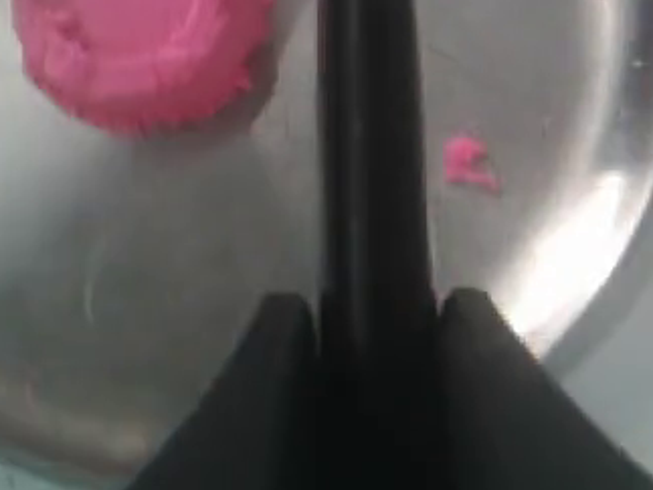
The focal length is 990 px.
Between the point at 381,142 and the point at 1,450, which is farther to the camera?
the point at 1,450

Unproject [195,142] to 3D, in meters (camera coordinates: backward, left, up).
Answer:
(-0.288, 0.038, 0.030)

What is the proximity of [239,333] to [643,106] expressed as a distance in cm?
13.2

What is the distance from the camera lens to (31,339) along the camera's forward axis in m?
0.28

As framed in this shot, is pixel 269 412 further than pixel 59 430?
No

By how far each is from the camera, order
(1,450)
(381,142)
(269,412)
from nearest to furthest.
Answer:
(269,412) < (381,142) < (1,450)

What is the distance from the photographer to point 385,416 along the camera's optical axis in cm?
10.7

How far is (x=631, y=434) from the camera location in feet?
0.92

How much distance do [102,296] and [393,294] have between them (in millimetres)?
184

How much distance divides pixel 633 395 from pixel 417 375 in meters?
0.20

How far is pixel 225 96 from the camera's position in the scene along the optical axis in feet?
0.94

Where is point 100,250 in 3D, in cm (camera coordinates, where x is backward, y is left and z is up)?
(-28.4, 6.3, -0.1)

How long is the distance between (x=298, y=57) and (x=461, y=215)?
0.07 metres

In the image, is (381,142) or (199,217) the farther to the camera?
(199,217)

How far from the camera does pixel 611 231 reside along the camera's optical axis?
280 millimetres

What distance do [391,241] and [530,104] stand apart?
0.602ft

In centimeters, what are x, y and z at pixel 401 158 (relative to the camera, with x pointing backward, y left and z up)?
(-12.0, -0.9, 1.0)

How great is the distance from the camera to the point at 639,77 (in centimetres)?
28.4

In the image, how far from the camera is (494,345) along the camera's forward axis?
4.11 inches

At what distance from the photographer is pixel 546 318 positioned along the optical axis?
278mm

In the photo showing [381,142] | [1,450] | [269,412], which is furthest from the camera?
[1,450]

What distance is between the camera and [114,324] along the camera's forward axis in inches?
11.05
